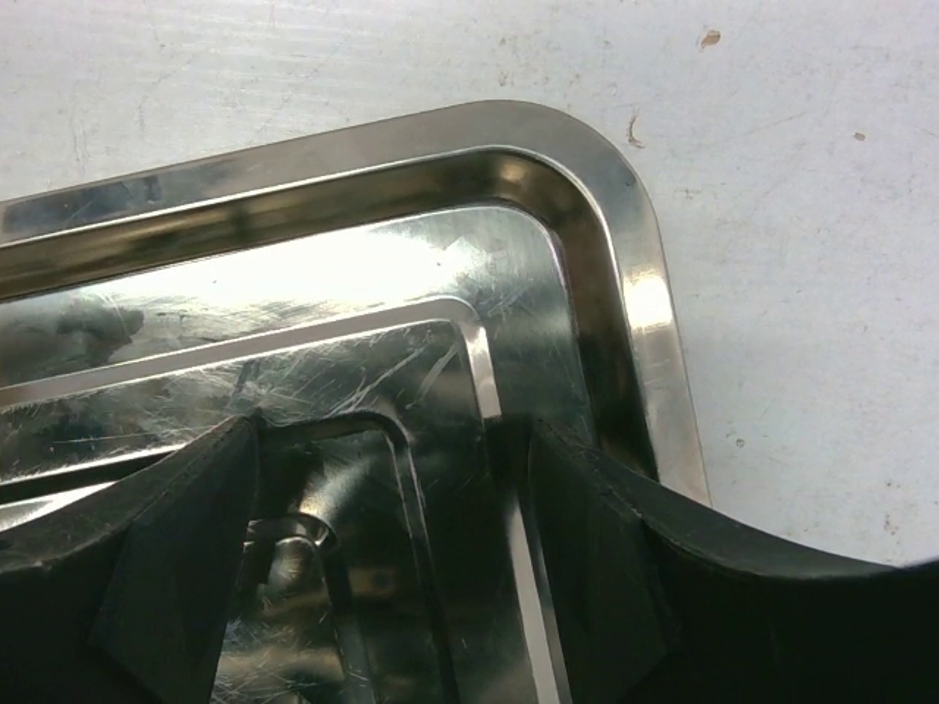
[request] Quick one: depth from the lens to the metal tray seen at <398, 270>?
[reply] about 151 millimetres
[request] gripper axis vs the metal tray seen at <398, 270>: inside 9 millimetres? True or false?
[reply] false
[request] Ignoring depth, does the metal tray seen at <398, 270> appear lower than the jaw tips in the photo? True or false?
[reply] false
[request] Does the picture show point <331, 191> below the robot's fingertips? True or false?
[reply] false
